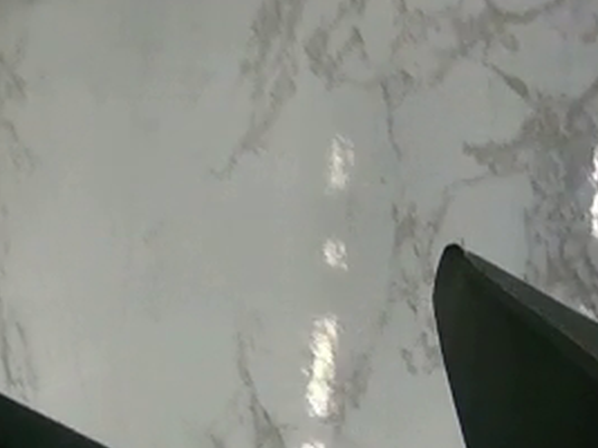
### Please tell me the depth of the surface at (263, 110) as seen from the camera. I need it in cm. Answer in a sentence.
The surface at (263, 110) sits about 26.2 cm away.

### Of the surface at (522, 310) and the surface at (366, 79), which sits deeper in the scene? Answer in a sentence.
The surface at (366, 79), it's more distant.

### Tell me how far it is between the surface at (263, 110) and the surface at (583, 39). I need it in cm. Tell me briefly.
9.7 cm

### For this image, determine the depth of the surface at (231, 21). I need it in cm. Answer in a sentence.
That's 27.1 cm.

